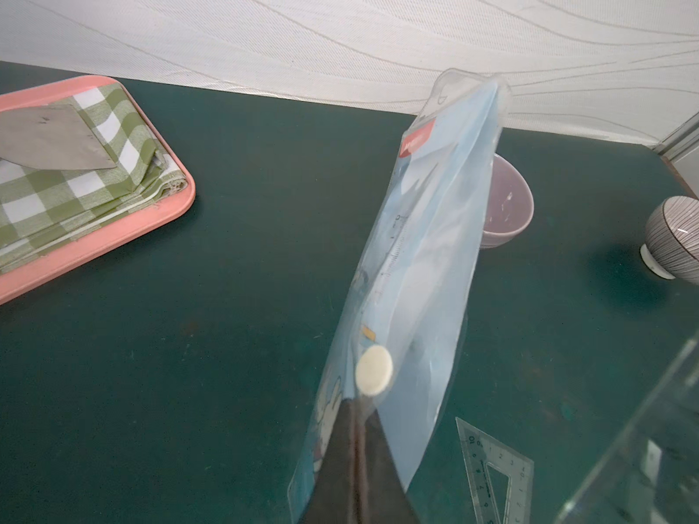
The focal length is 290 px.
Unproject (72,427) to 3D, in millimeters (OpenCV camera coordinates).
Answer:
(-186, 104, 203)

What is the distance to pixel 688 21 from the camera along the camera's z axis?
0.367 meters

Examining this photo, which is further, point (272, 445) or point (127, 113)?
point (127, 113)

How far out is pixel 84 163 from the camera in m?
0.282

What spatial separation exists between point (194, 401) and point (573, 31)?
0.574 metres

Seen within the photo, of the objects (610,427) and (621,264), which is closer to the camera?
(610,427)

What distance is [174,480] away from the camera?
0.199 meters

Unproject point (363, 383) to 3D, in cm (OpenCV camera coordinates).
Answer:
(0.4, 2.8, 7.3)

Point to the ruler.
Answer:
[393,254]

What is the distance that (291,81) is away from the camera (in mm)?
396

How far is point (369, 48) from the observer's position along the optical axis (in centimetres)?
37.0

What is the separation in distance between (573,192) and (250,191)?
438 millimetres

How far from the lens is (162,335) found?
23.8 cm

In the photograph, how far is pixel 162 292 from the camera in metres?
0.253

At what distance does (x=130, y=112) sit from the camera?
0.297 metres

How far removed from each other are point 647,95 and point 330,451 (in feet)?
2.201

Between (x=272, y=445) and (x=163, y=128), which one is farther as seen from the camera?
(x=163, y=128)

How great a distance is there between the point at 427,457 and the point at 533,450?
9.4 cm
